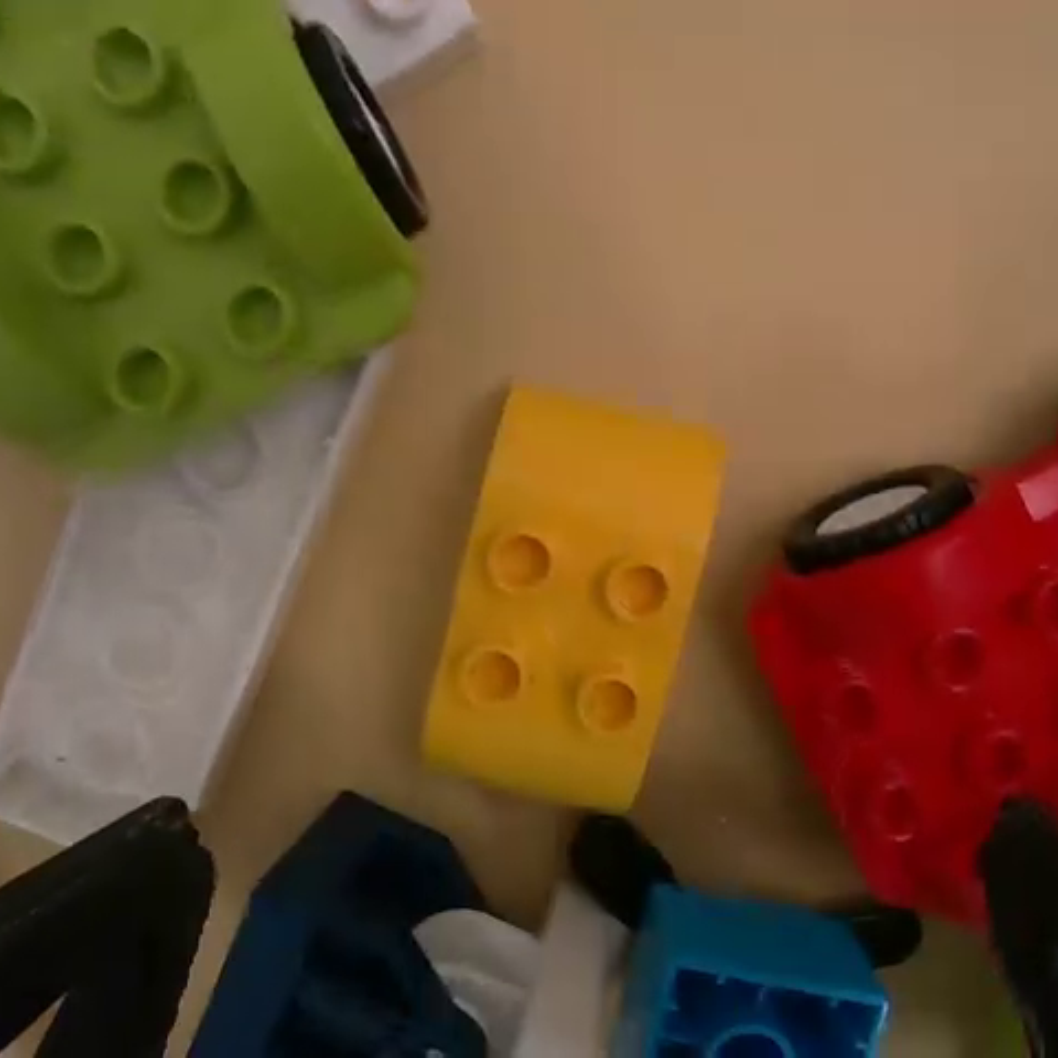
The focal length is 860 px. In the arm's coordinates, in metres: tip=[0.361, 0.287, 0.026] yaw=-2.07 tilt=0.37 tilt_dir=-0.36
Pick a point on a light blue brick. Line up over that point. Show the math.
Light blue brick: at (754, 979)
Going straight down, the gripper lands at: (600, 763)
Offset right in the image ≈ 0.021 m
Offset up in the image ≈ -0.025 m
Image right, in the arm's axes = (cos(yaw), sin(yaw)) = (cos(-2.07), sin(-2.07)) = (-0.479, -0.878)
Image up, in the arm's axes = (-sin(yaw), cos(yaw)) = (0.878, -0.479)
Move = offset right * image right + offset up * image up = 0.021 * (-0.479, -0.878) + (-0.025) * (0.878, -0.479) = (-0.032, -0.006) m
Target = tip + move = (0.361, 0.287) + (-0.032, -0.006) = (0.329, 0.281) m
Length of the move = sqrt((-0.032)^2 + (-0.006)^2) = 0.033 m
Lined up to begin with (within 0.02 m)? 0.033 >= 0.02, so no
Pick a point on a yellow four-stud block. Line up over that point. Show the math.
Yellow four-stud block: at (578, 598)
Going straight down, the gripper lands at: (600, 763)
Offset right in the image ≈ -0.003 m
Offset up in the image ≈ 0.024 m
Image right, in the arm's axes = (cos(yaw), sin(yaw)) = (cos(-2.07), sin(-2.07)) = (-0.479, -0.878)
Image up, in the arm's axes = (-sin(yaw), cos(yaw)) = (0.878, -0.479)
Move = offset right * image right + offset up * image up = -0.003 * (-0.479, -0.878) + 0.024 * (0.878, -0.479) = (0.023, -0.009) m
Target = tip + move = (0.361, 0.287) + (0.023, -0.009) = (0.384, 0.278) m
Length of the move = sqrt(0.023^2 + (-0.009)^2) = 0.025 m
Lined up to begin with (within 0.02 m)? 0.025 >= 0.02, so no
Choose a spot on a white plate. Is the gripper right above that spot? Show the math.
White plate: at (173, 598)
Going straight down, the gripper lands at: (600, 763)
Offset right in the image ≈ -0.063 m
Offset up in the image ≈ 0.023 m
Image right, in the arm's axes = (cos(yaw), sin(yaw)) = (cos(-2.07), sin(-2.07)) = (-0.479, -0.878)
Image up, in the arm's axes = (-sin(yaw), cos(yaw)) = (0.878, -0.479)
Move = offset right * image right + offset up * image up = -0.063 * (-0.479, -0.878) + 0.023 * (0.878, -0.479) = (0.050, 0.044) m
Target = tip + move = (0.361, 0.287) + (0.050, 0.044) = (0.411, 0.331) m
Length of the move = sqrt(0.050^2 + 0.044^2) = 0.067 m
Lined up (within 0.02 m)? 0.067 >= 0.02, so no
